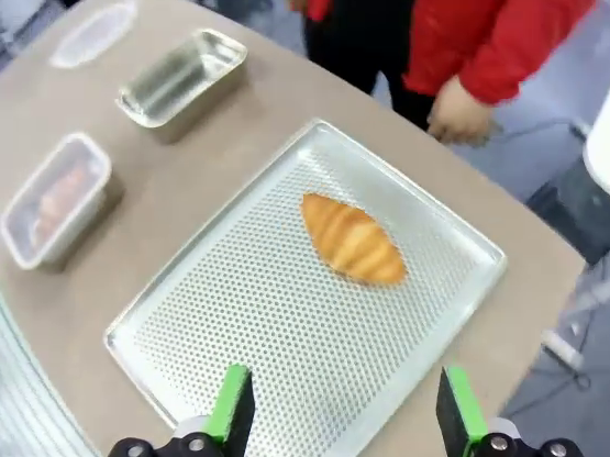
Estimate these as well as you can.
How long is it, the bread?
Options: 8.7cm | 14.5cm | 5.3cm
14.5cm
Determine the physical width of the bread.
Options: 7.0cm | 9.9cm
7.0cm
What's the camera's distance to the bread?
Options: 74.1cm | 23.9cm | 13.5cm | 42.1cm
42.1cm
Tell me the distance from the viewpoint to the tray.
Options: 43.3cm | 65.9cm
43.3cm
